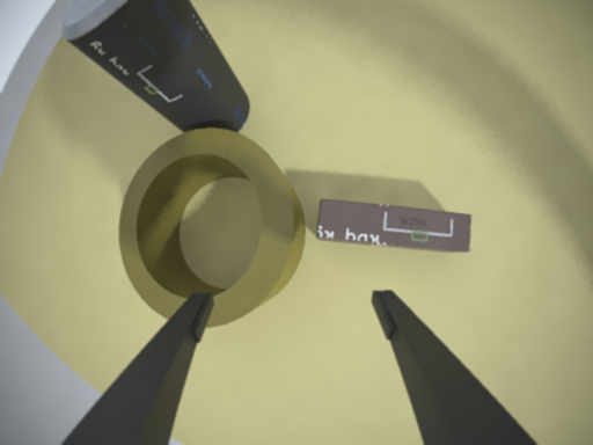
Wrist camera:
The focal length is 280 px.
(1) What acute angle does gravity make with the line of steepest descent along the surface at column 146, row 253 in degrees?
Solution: 1
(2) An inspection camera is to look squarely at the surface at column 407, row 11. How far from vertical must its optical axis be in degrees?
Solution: 0
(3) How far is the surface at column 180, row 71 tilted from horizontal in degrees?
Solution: 90
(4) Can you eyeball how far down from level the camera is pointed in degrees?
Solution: 79
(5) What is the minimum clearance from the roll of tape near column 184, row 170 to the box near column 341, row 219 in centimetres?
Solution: 0.9
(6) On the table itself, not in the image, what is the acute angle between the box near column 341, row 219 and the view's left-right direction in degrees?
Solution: 6
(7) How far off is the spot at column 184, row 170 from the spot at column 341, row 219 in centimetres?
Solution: 9.6
